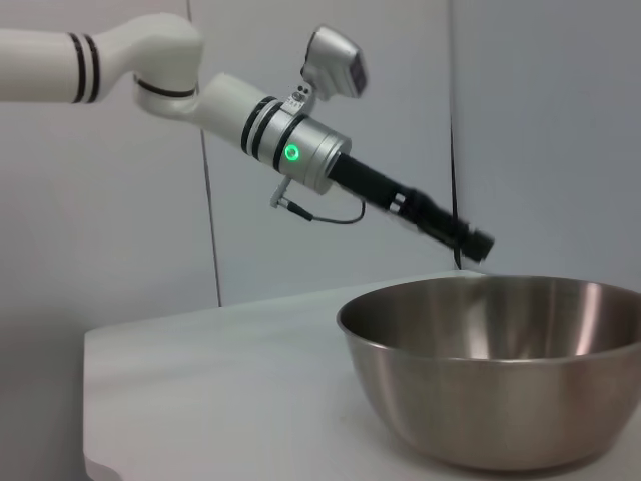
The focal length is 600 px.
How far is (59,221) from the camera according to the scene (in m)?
0.814

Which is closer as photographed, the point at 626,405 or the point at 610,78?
the point at 626,405

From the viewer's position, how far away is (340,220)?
0.965 meters

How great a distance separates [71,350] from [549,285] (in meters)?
0.637

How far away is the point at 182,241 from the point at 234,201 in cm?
9.5

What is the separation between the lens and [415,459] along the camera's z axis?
0.420 m

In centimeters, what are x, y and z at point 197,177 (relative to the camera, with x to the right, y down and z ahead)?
(-18.7, -9.2, 87.5)

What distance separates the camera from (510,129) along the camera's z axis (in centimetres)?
89.1

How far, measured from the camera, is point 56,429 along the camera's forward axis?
2.756ft

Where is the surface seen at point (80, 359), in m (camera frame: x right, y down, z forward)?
(-0.339, 0.161, 0.841)

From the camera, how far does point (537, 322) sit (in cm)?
50.6

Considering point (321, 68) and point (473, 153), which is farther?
point (473, 153)

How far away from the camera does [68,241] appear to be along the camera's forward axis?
821 millimetres

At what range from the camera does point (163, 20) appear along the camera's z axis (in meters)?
0.529

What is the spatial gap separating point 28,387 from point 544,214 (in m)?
0.739

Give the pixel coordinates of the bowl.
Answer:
(502, 360)

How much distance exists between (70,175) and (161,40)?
1.191 feet

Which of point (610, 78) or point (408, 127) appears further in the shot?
point (408, 127)
